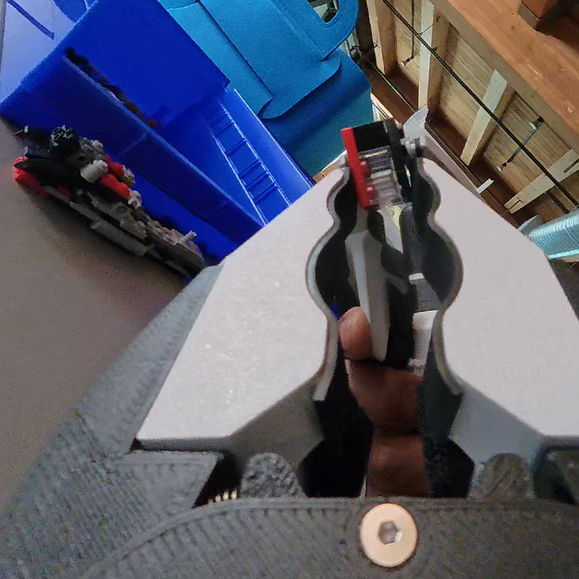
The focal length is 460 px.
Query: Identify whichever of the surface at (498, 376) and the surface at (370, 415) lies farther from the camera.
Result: surface at (370, 415)
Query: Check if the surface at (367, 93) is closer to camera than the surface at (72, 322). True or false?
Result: false
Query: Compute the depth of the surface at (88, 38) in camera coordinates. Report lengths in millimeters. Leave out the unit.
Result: 505
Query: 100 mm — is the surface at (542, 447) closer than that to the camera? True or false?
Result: true
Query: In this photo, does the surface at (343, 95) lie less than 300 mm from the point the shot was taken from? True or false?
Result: false
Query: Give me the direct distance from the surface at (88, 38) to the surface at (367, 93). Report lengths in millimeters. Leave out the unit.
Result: 361
